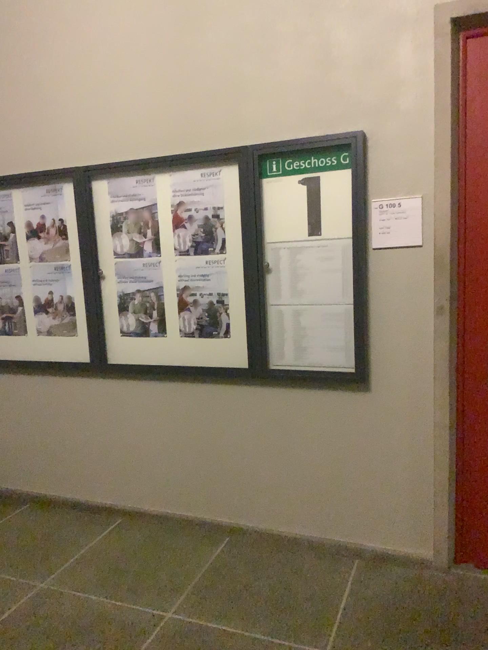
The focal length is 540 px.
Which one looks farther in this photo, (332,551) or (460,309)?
(332,551)

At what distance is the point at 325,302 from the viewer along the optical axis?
2.56 metres

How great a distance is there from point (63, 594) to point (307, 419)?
4.49 feet

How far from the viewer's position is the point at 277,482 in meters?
2.78

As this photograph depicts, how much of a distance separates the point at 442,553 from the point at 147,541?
1.46 m

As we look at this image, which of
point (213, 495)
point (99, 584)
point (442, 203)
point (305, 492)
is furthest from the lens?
point (213, 495)

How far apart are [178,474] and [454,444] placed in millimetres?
1473

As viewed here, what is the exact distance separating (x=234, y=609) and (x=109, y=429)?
1.29 m

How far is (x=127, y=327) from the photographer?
299cm

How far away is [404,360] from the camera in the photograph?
2.45 meters

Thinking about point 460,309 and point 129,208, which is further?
point 129,208

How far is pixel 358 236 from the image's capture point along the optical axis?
7.97 ft

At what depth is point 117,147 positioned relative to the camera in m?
2.87

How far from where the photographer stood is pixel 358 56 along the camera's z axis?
2.35m

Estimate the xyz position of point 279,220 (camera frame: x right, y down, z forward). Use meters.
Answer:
(0.18, -0.47, 2.59)

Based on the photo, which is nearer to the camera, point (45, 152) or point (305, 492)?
point (305, 492)

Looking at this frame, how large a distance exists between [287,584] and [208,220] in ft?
5.74

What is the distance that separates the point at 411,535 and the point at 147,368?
158 centimetres

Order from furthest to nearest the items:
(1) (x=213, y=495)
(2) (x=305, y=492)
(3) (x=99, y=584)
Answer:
(1) (x=213, y=495) → (2) (x=305, y=492) → (3) (x=99, y=584)

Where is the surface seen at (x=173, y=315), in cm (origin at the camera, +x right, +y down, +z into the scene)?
(-37, -2, 288)

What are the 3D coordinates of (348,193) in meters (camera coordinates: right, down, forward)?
(0.48, -0.57, 2.44)

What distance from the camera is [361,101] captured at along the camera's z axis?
7.77 feet

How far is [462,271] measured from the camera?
2264mm
